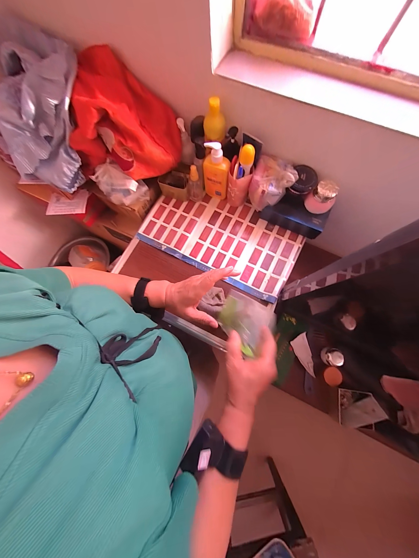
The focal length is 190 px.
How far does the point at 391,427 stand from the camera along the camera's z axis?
0.567 m

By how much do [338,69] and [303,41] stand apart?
0.091 m

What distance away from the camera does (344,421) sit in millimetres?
569

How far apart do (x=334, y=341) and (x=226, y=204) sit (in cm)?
60.4

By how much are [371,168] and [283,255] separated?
0.922 feet

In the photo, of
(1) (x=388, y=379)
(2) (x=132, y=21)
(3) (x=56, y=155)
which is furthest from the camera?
(1) (x=388, y=379)

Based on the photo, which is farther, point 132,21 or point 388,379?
point 388,379

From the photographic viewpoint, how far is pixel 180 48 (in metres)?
0.353

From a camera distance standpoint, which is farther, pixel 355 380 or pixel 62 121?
pixel 355 380

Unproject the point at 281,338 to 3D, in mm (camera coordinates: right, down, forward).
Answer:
(249, 206, 660)

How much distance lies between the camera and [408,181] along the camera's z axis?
44.4cm

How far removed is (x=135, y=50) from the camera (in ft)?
1.353

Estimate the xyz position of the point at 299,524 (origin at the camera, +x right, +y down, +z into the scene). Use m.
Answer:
(0.319, 0.876, 0.678)

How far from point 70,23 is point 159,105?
8.89 inches

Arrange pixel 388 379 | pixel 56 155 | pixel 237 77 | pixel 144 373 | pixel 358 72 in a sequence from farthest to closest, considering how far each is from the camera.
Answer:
pixel 388 379
pixel 56 155
pixel 237 77
pixel 358 72
pixel 144 373

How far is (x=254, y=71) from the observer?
0.421m

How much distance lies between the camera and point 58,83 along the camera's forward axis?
44.3 cm

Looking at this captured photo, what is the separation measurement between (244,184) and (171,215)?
0.250 m

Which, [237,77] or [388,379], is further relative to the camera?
[388,379]

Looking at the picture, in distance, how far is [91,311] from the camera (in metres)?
0.233

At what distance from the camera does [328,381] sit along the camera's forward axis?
613mm

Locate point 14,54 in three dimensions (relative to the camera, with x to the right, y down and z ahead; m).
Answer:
(-0.481, -0.555, 0.470)

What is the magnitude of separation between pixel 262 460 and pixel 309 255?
1113mm
